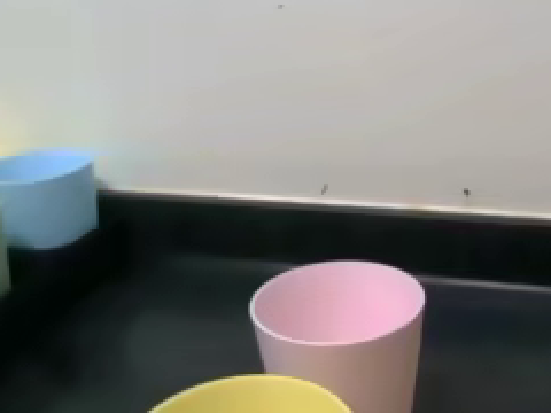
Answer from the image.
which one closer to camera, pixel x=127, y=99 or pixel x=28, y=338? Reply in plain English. Pixel x=28, y=338.
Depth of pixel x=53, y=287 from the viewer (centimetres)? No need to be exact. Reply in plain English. Approximately 52 cm.
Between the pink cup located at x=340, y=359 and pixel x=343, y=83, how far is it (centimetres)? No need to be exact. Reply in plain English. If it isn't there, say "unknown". ~26 cm
